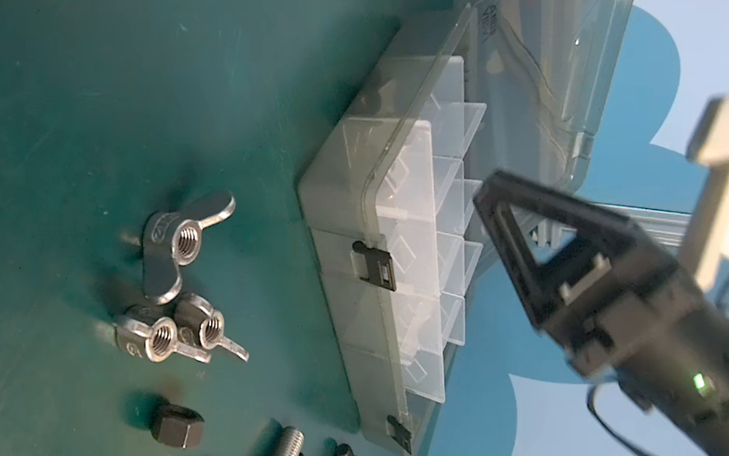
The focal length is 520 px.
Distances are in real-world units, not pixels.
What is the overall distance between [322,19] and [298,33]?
0.027 metres

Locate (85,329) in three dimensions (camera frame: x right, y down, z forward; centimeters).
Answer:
(-10.1, 3.5, 17.0)

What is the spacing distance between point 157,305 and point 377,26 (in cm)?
24.5

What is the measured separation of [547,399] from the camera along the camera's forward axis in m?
0.858

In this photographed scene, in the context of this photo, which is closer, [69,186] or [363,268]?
[69,186]

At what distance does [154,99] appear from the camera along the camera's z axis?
0.603ft

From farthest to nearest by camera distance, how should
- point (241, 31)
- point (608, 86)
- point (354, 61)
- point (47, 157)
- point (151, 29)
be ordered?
point (608, 86)
point (354, 61)
point (241, 31)
point (151, 29)
point (47, 157)

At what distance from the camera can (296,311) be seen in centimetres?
32.3

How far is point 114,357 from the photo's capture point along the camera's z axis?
186 millimetres

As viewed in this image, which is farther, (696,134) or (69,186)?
(696,134)

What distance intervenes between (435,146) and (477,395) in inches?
23.62

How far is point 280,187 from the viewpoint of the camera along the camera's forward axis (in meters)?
0.281

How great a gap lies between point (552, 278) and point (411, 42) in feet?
0.547

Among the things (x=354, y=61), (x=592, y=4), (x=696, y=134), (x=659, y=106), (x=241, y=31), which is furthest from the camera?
(x=659, y=106)

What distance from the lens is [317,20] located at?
0.944 feet

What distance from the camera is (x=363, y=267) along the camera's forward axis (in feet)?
1.032

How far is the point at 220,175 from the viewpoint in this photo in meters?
0.228

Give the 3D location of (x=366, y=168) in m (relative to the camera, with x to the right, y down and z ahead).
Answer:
(-0.002, -0.029, 0.288)

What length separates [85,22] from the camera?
0.150 metres

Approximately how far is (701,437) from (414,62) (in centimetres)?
23.3

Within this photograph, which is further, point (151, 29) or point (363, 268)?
point (363, 268)

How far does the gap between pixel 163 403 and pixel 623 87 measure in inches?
25.83

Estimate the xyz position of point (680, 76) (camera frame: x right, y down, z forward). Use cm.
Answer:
(32.9, -15.6, 67.2)
